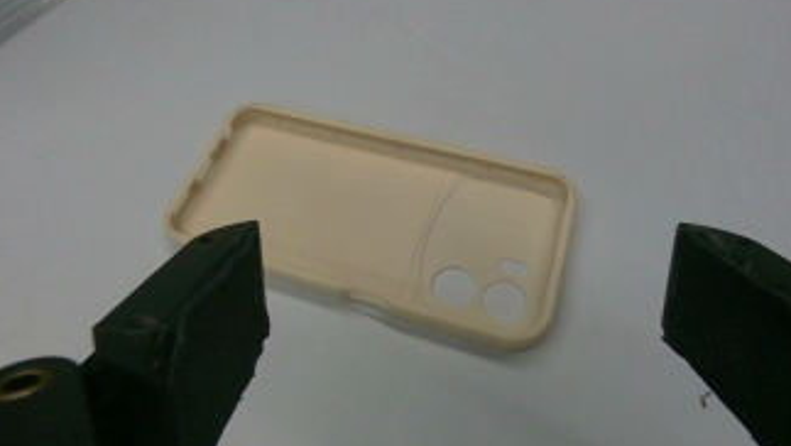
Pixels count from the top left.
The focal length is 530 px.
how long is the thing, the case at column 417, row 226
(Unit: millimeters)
170 mm

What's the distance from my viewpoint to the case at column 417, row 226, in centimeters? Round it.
23 cm

